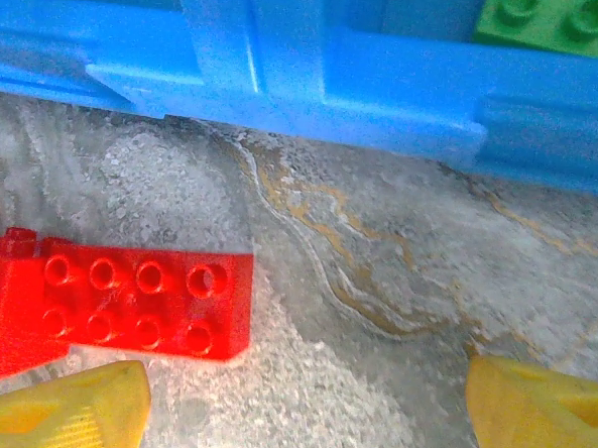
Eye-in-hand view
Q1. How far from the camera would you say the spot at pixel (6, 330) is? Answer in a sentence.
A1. The spot at pixel (6, 330) appears at a camera distance of 118 millimeters.

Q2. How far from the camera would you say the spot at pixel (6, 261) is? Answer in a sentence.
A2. The spot at pixel (6, 261) appears at a camera distance of 116 millimeters.

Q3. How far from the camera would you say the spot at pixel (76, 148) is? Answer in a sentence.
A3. The spot at pixel (76, 148) appears at a camera distance of 150 millimeters.

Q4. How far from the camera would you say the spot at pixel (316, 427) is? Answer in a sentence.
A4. The spot at pixel (316, 427) appears at a camera distance of 125 millimeters.

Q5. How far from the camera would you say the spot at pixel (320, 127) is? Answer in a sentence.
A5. The spot at pixel (320, 127) appears at a camera distance of 95 millimeters.

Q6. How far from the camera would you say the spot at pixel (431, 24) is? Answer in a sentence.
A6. The spot at pixel (431, 24) appears at a camera distance of 121 millimeters.

